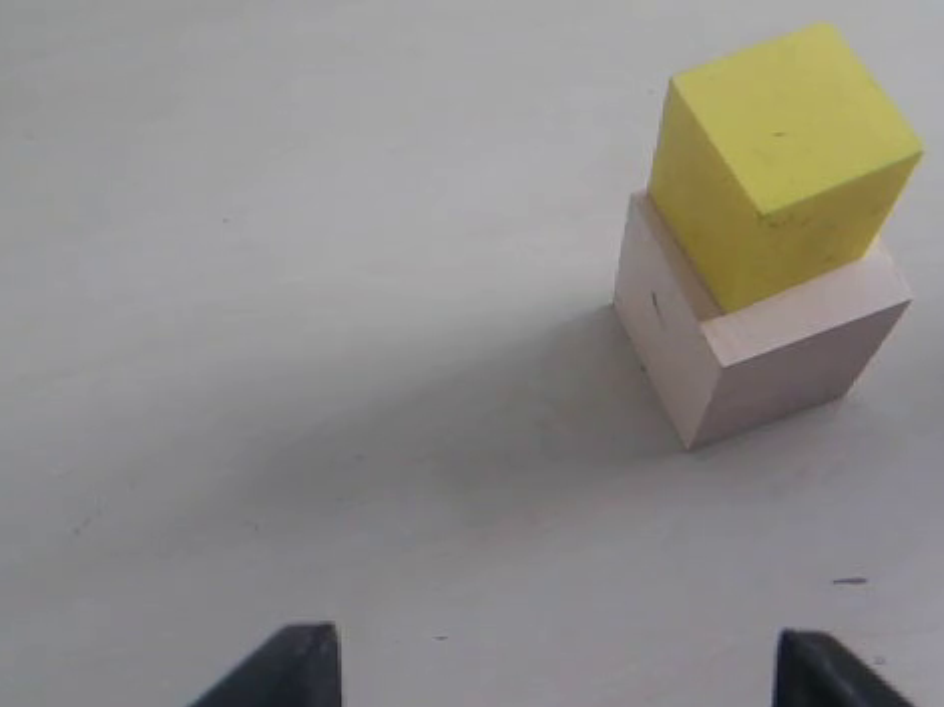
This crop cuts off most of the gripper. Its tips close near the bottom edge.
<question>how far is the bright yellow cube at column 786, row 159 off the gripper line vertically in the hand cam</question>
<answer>4.5 cm up</answer>
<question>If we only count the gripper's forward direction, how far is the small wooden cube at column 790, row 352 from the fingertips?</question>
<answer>24.6 cm</answer>
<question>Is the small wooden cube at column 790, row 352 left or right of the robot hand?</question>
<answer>right</answer>
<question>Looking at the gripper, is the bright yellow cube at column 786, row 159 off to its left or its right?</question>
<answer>right</answer>
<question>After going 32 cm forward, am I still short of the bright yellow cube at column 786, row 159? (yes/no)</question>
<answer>no</answer>
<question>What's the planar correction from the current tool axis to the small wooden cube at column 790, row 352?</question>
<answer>8.3 cm right, then 2.5 cm down</answer>
